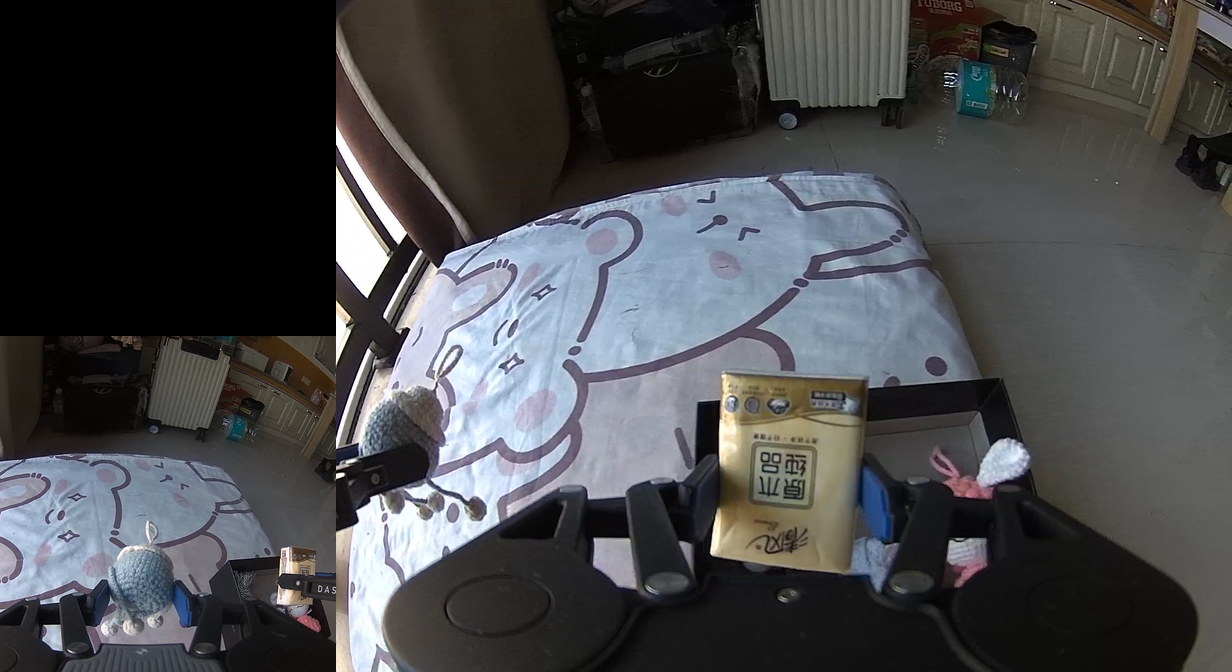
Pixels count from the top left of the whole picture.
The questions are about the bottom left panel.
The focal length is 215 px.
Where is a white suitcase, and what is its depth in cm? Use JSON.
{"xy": [188, 386], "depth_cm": 83.4}
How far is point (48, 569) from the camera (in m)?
0.314
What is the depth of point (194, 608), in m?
0.102
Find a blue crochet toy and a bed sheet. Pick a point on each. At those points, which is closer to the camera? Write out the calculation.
Blue crochet toy: at (142, 581), depth ≈ 13.2 cm
Bed sheet: at (32, 509), depth ≈ 38.4 cm
Depths: 13.2 < 38.4
Closer: blue crochet toy
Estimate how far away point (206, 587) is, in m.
0.340
